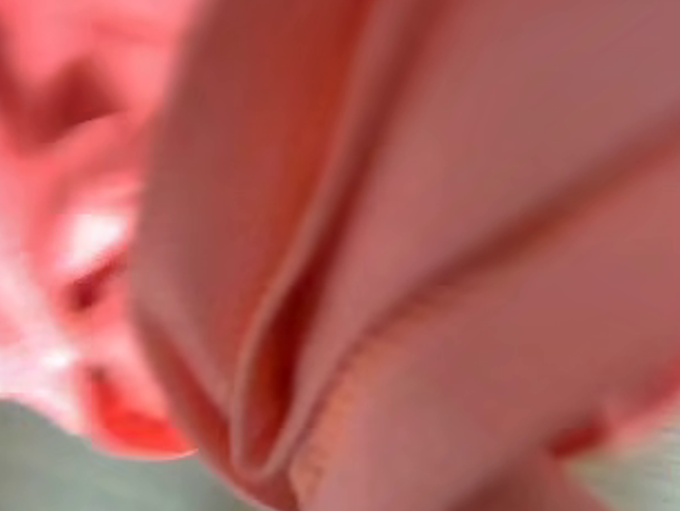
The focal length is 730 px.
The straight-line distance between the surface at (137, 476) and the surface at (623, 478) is 19.6 cm.
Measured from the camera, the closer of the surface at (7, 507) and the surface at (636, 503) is the surface at (636, 503).
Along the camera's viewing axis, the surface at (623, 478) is 20.7 cm out.
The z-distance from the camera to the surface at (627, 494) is 20.9 cm.
